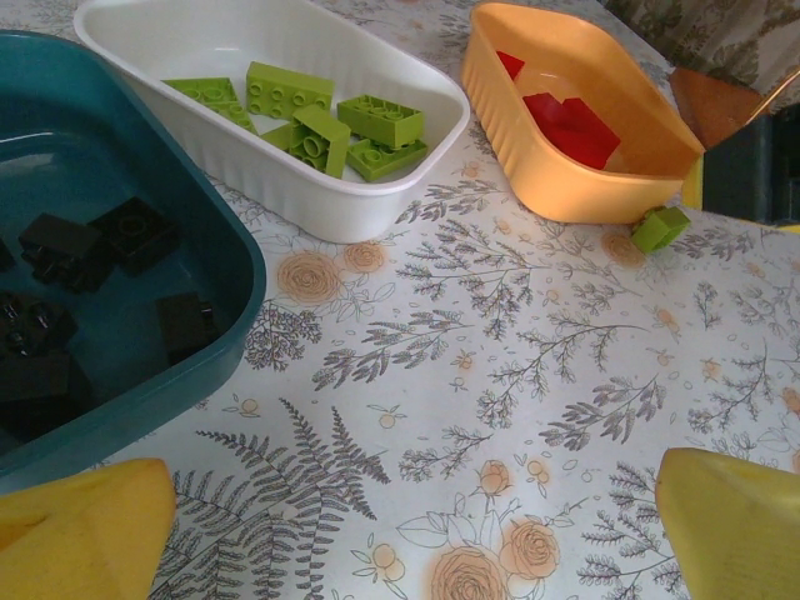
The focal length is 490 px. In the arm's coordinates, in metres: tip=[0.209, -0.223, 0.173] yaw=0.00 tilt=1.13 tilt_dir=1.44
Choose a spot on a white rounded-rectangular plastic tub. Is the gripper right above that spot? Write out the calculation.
White rounded-rectangular plastic tub: pixel (156, 40)
Going straight down, the gripper lands at: (319, 589)
Error right in the picture ≈ -0.162 m
Error up in the picture ≈ 0.343 m
Picture right, in the arm's axes = (cos(yaw), sin(yaw)) = (cos(0.00), sin(0.00)) = (1.000, 0.000)
Picture up, in the arm's axes = (-sin(yaw), cos(yaw)) = (0.000, 1.000)
Move = error right * picture right + error up * picture up = -0.162 * (1.000, 0.000) + 0.343 * (0.000, 1.000) = (-0.162, 0.343) m
Goal = tip + move = (0.209, -0.223) + (-0.162, 0.343) = (0.047, 0.120) m
Length of the move = sqrt((-0.162)^2 + 0.343^2) = 0.379 m
Lined up (within 0.02 m)? 0.379 >= 0.02, so no
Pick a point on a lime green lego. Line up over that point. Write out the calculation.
Lime green lego: pixel (279, 93)
Going straight down, the gripper lands at: (319, 589)
Error right in the picture ≈ -0.068 m
Error up in the picture ≈ 0.315 m
Picture right, in the arm's axes = (cos(yaw), sin(yaw)) = (cos(0.00), sin(0.00)) = (1.000, 0.000)
Picture up, in the arm's axes = (-sin(yaw), cos(yaw)) = (0.000, 1.000)
Move = error right * picture right + error up * picture up = -0.068 * (1.000, 0.000) + 0.315 * (0.000, 1.000) = (-0.068, 0.315) m
Goal = tip + move = (0.209, -0.223) + (-0.068, 0.315) = (0.141, 0.092) m
Length of the move = sqrt((-0.068)^2 + 0.315^2) = 0.322 m
Lined up to begin with (within 0.02 m)? 0.322 >= 0.02, so no
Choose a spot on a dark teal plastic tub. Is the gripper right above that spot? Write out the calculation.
Dark teal plastic tub: pixel (84, 149)
Going straight down, the gripper lands at: (319, 589)
Error right in the picture ≈ -0.180 m
Error up in the picture ≈ 0.241 m
Picture right, in the arm's axes = (cos(yaw), sin(yaw)) = (cos(0.00), sin(0.00)) = (1.000, 0.000)
Picture up, in the arm's axes = (-sin(yaw), cos(yaw)) = (0.000, 1.000)
Move = error right * picture right + error up * picture up = -0.180 * (1.000, 0.000) + 0.241 * (0.000, 1.000) = (-0.180, 0.241) m
Goal = tip + move = (0.209, -0.223) + (-0.180, 0.241) = (0.029, 0.018) m
Length of the move = sqrt((-0.180)^2 + 0.241^2) = 0.301 m
Lined up (within 0.02 m)? 0.301 >= 0.02, so no
